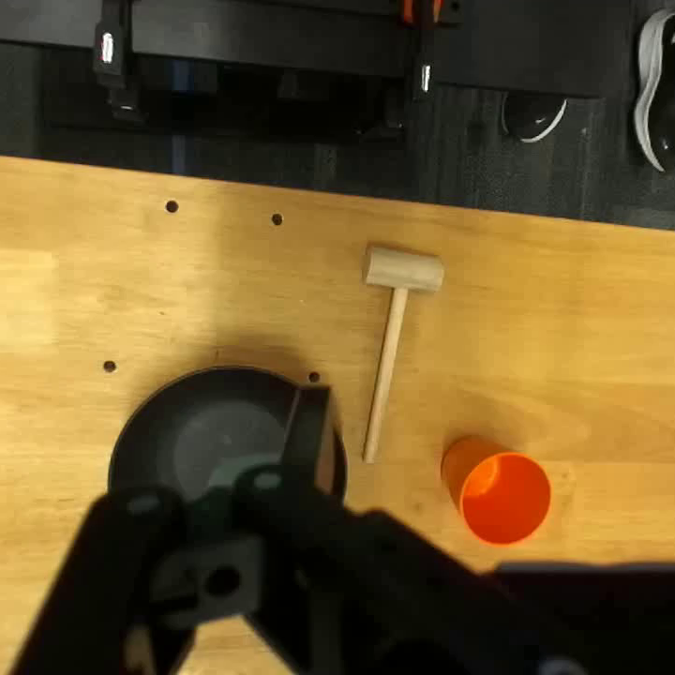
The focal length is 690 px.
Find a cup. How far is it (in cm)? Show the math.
Location: (495, 479)
Edges: (474, 437), (524, 537)
Size in the image = √((524 - 474)² + (537 - 437)²) = 112 px
Real size ≈ 9.3 cm
Depth = focal length × real size / size in the image = 690 × 9.3 / 112 = 57.3 cm
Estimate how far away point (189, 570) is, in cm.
10.7
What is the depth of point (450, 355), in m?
0.597
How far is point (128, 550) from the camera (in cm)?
9.6
